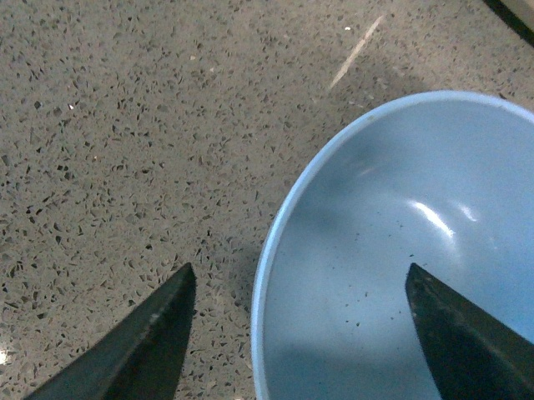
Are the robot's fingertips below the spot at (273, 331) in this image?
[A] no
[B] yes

A

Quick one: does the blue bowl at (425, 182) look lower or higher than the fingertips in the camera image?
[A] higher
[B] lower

A

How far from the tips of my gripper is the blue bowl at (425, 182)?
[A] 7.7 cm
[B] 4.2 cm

A

